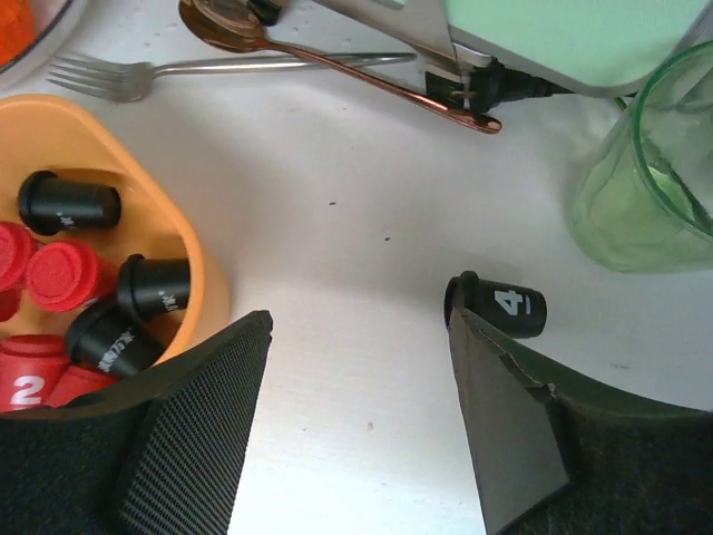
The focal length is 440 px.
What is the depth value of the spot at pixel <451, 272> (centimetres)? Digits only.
23.9
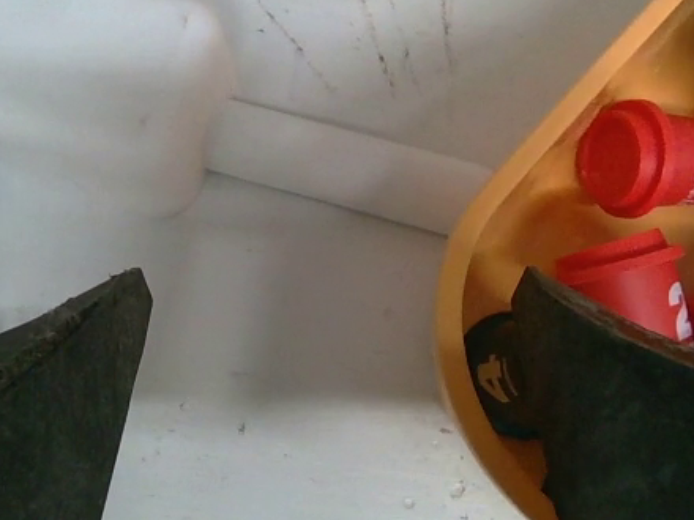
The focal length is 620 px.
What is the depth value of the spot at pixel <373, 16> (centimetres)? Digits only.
22.6
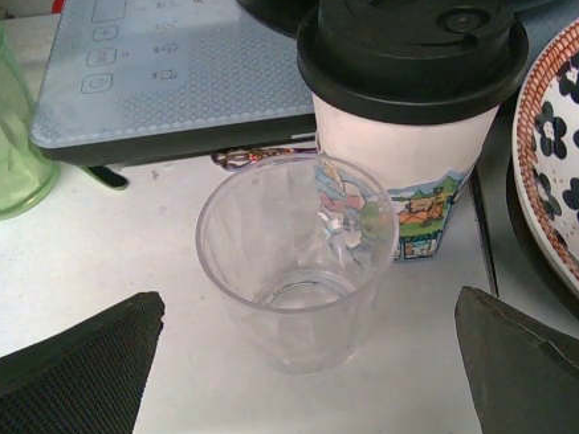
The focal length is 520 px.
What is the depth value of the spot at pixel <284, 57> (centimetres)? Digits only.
30.3
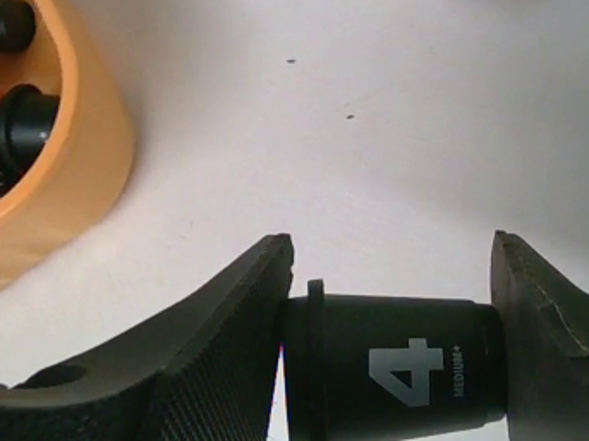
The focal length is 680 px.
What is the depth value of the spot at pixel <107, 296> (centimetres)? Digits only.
29.0
